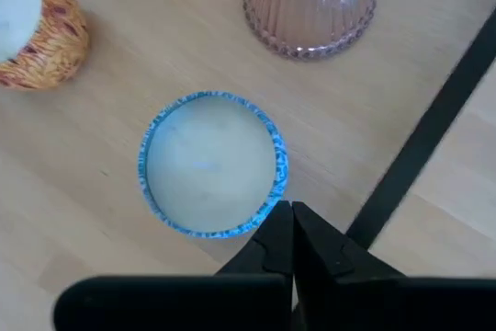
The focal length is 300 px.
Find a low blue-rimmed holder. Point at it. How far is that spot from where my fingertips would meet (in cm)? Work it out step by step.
Where the fingertips would meet: at (294, 215), depth ≈ 10.9 cm
Low blue-rimmed holder: at (213, 165), depth ≈ 12.8 cm
Forward = object depth − fingertip depth = 12.8 − 10.9 = 1.9 cm
Right of the fingertips ≈ -3.3 cm
Down from the fingertips ≈ -1.8 cm
Total distance = √(forward² + right² + down²) = √(1.9² + (-3.3)² + (-1.8)²) = 4.2 cm
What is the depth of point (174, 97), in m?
0.160
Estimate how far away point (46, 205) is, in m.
0.318
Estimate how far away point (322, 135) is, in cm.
15.1
